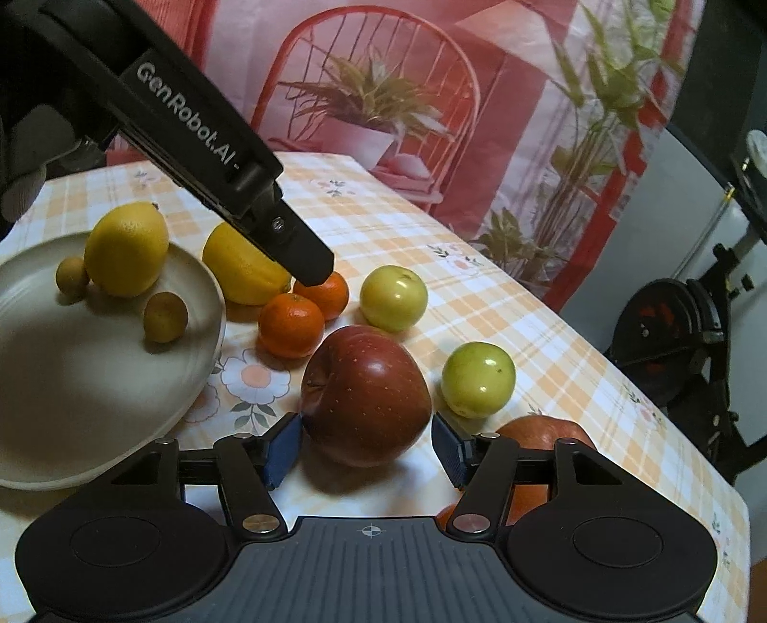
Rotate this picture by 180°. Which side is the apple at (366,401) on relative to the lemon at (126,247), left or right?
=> left
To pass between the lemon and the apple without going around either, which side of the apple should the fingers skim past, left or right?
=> left
